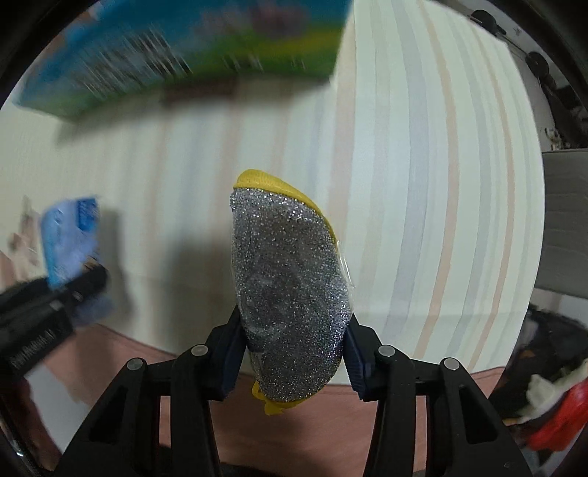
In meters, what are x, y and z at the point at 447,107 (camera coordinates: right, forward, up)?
(0.127, 0.124, 0.117)

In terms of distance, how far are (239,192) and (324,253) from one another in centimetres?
4.2

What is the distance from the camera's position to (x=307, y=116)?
0.134m

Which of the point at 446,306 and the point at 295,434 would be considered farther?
the point at 295,434

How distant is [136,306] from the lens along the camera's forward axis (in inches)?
6.31

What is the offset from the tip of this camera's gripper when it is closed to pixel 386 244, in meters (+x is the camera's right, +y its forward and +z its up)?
(0.062, 0.012, 0.040)

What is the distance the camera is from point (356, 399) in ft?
0.524

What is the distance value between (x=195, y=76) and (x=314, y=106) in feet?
0.336

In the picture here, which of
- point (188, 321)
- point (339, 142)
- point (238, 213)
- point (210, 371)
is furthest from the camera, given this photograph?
point (188, 321)

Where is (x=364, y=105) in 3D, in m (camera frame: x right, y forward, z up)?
(0.051, 0.130, 0.102)

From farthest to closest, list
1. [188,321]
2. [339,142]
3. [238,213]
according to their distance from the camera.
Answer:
1. [188,321]
2. [339,142]
3. [238,213]

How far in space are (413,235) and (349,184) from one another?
57 mm

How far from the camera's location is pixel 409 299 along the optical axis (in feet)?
0.476

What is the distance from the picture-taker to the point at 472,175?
0.428 ft

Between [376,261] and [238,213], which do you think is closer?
[238,213]

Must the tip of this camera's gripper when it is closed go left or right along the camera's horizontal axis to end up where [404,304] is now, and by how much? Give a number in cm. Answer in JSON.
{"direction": "right", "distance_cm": 8.0}

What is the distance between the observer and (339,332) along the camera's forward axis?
0.092 m

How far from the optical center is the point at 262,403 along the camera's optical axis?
16.6cm

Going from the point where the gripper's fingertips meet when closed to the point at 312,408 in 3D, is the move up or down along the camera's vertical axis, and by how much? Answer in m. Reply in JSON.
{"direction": "down", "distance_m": 0.103}

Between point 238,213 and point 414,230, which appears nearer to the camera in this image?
point 238,213

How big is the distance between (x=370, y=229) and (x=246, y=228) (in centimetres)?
8.7

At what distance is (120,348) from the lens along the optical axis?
16.9 cm

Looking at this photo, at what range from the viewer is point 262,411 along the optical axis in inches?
6.60

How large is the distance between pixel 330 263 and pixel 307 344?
3.6 cm

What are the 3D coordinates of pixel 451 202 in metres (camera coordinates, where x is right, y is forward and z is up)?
(0.119, 0.135, 0.035)

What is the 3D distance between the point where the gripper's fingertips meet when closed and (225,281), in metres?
0.054

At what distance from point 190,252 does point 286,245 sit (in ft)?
0.304
